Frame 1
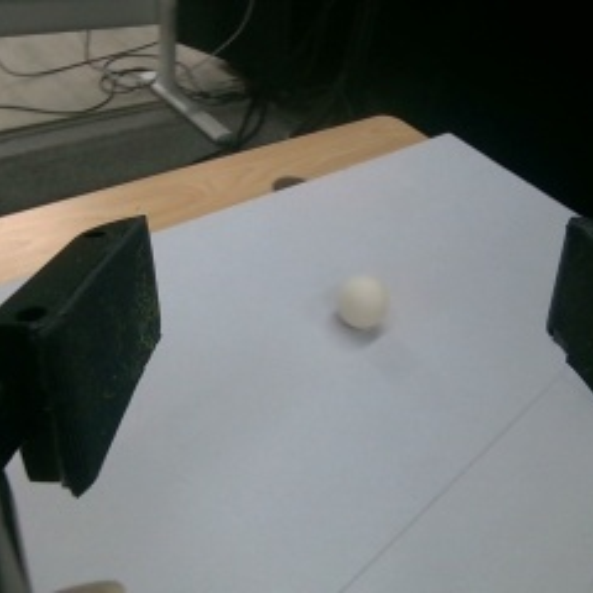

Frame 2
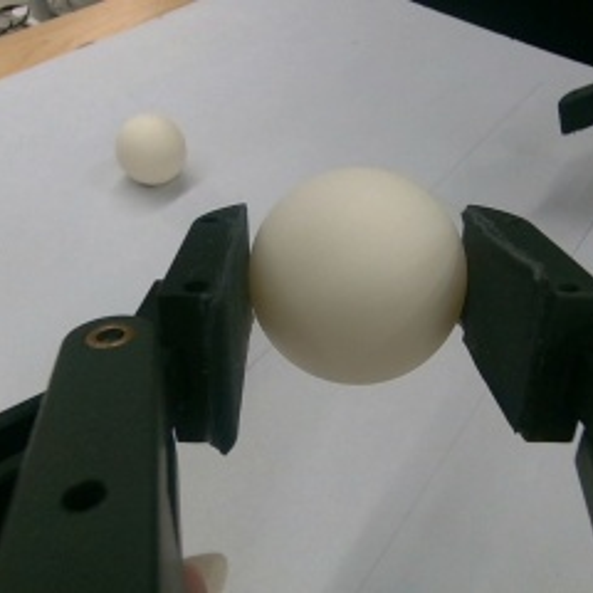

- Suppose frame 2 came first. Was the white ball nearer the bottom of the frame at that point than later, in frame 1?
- No
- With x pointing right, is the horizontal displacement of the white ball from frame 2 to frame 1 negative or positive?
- Positive
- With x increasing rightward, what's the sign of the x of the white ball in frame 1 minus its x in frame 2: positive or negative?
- Positive
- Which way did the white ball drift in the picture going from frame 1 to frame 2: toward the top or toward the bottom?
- Toward the top
